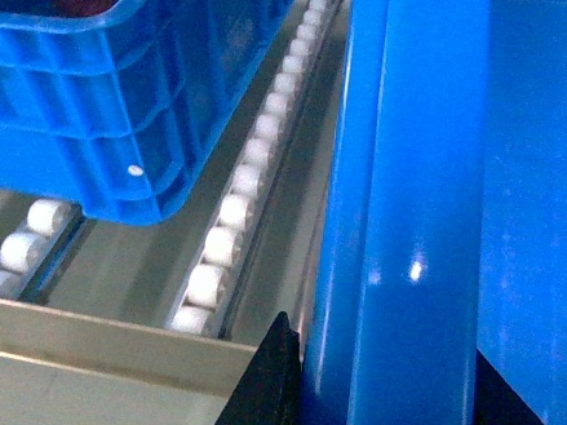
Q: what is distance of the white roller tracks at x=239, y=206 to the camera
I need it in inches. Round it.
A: 17 in
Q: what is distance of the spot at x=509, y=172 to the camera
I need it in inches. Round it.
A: 9 in
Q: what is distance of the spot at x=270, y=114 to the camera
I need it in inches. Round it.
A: 20 in
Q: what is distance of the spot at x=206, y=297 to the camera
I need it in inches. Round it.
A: 15 in
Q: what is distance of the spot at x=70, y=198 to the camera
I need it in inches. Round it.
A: 16 in
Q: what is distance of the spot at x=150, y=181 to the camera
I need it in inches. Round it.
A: 15 in
